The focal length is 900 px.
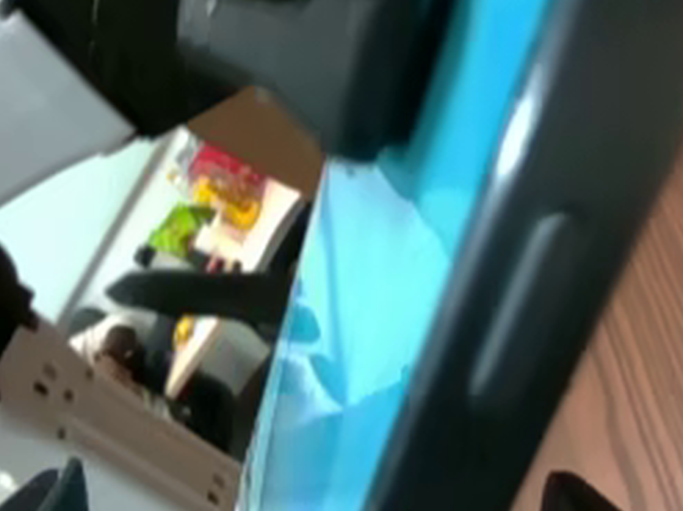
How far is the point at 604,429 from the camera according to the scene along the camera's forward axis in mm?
575

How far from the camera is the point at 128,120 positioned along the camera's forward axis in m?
0.248

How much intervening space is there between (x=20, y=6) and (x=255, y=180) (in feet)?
7.563

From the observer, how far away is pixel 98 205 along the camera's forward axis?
2786 mm

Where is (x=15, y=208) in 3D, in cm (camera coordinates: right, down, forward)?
(-101.5, -14.8, 275.3)

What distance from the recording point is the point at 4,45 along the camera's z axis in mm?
235

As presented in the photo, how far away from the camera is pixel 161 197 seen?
2.799m

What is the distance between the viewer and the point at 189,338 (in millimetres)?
2501

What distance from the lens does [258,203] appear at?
2.469 m

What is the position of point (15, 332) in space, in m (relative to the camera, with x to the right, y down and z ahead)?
(-0.149, 0.035, 0.410)

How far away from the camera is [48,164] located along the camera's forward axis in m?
0.270

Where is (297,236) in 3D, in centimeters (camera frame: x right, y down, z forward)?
(-10.4, -4.8, 209.6)

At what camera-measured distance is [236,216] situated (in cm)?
247.9
